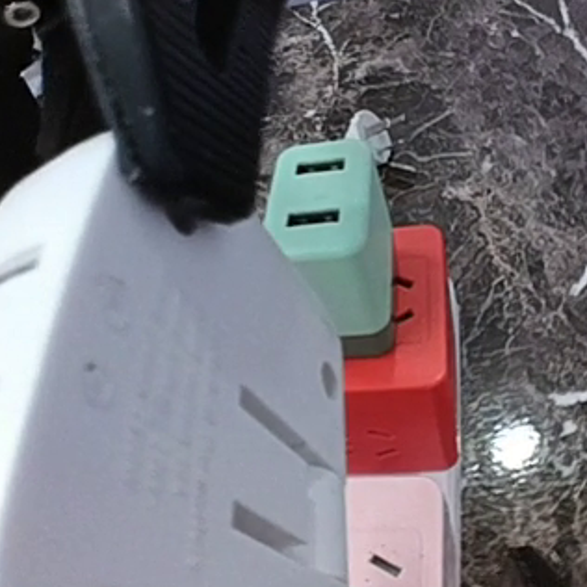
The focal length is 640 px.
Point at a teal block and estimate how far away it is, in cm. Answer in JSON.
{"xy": [329, 221], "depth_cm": 14.8}
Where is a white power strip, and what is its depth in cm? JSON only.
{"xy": [110, 522], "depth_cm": 3.8}
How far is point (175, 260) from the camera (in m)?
0.056
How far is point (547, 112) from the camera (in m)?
0.367
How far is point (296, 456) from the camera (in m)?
0.065
